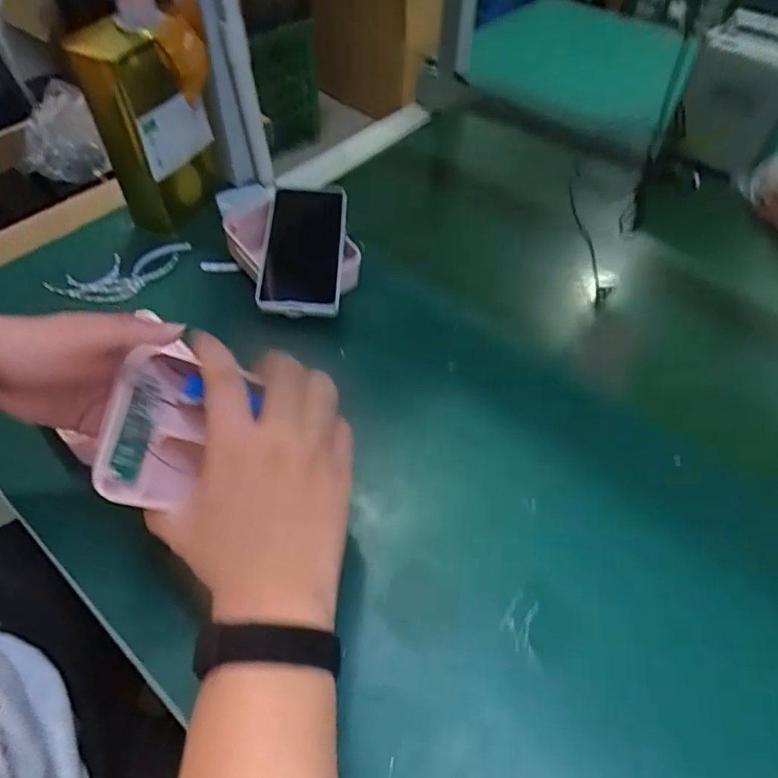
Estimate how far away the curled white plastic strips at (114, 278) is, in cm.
62.8
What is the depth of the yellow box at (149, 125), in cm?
63.2
